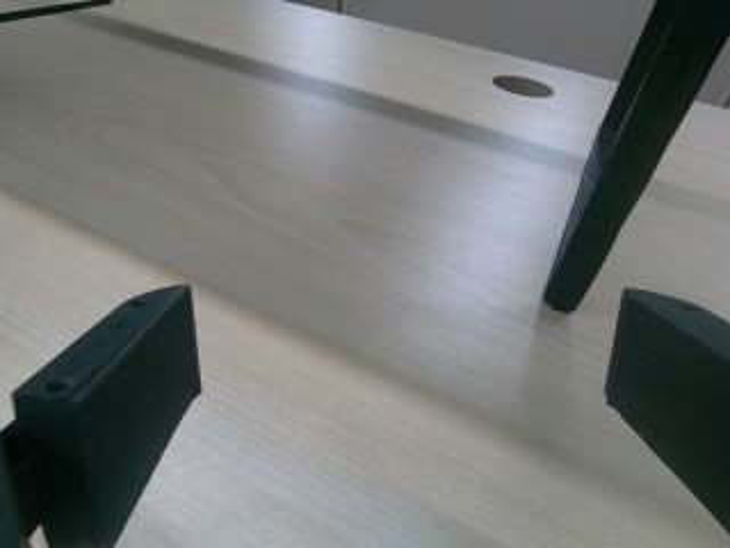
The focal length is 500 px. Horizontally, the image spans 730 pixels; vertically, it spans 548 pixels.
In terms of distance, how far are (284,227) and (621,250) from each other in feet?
0.673

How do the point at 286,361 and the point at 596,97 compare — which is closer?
the point at 286,361

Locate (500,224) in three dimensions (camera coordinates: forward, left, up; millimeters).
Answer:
(310, -84, 31)

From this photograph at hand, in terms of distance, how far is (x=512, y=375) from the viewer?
0.218m

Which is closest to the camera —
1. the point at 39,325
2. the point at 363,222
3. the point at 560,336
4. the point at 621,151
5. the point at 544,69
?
the point at 621,151

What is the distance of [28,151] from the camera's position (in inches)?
12.22

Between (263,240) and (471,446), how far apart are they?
0.495 feet

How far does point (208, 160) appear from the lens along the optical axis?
1.075ft

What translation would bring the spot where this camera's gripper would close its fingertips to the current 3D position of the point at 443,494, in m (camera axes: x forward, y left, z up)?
(0.060, -0.021, -0.068)

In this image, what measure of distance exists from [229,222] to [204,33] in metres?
0.346

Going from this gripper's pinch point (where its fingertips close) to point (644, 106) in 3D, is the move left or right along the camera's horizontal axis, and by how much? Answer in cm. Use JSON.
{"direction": "right", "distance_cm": 8.9}

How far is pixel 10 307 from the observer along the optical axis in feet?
0.699

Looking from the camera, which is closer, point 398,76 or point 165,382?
point 165,382

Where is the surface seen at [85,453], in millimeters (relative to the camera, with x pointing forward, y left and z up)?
(59, 34, -22)

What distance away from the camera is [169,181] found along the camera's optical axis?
0.303 meters

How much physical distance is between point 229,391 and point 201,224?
0.376ft

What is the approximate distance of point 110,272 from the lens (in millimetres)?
237

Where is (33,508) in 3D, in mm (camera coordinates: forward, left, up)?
(58, 40, -28)

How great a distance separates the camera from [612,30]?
61.08 inches

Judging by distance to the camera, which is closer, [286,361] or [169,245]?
[286,361]

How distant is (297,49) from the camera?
0.519 metres

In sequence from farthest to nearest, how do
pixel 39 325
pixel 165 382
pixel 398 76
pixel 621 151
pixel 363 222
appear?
pixel 398 76 > pixel 363 222 > pixel 39 325 > pixel 621 151 > pixel 165 382

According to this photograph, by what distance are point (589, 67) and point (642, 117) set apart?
5.632 feet

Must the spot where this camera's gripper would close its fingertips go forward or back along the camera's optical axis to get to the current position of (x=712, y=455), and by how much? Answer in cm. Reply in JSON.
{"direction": "back", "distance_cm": 3.4}

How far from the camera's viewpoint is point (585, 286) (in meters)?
0.235

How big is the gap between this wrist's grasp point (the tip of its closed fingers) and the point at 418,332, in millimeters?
122

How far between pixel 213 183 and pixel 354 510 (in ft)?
0.711
